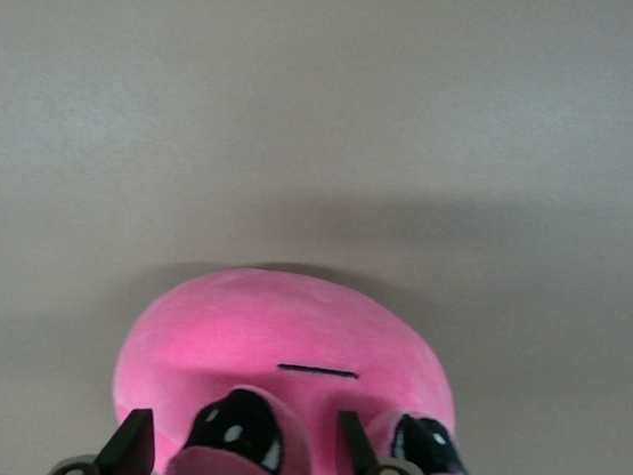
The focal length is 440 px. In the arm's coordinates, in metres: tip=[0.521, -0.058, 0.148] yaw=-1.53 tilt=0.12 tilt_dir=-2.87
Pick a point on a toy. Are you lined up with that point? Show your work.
Toy: at (281, 330)
Going straight down, the gripper lands at: (243, 446)
Gap right in the image ~ 0.016 m
Gap up in the image ~ 0.034 m
Image right, in the arm's axes = (cos(yaw), sin(yaw)) = (cos(-1.53), sin(-1.53)) = (0.041, -0.999)
Image up, in the arm's axes = (-sin(yaw), cos(yaw)) = (0.999, 0.041)
Move = gap right * image right + gap up * image up = 0.016 * (0.041, -0.999) + 0.034 * (0.999, 0.041) = (0.035, -0.015) m
Target = tip + move = (0.521, -0.058) + (0.035, -0.015) = (0.556, -0.073) m
Length of the move = sqrt(0.035**2 + (-0.015)**2) = 0.038 m
Lined up (within 0.02 m)? 0.038 >= 0.02, so no
